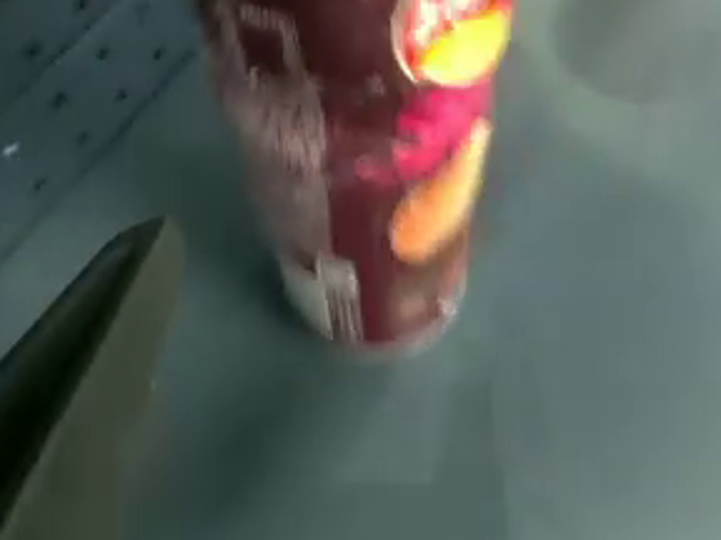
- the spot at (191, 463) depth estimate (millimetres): 279
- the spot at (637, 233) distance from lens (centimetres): 30.8
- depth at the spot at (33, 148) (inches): 12.1
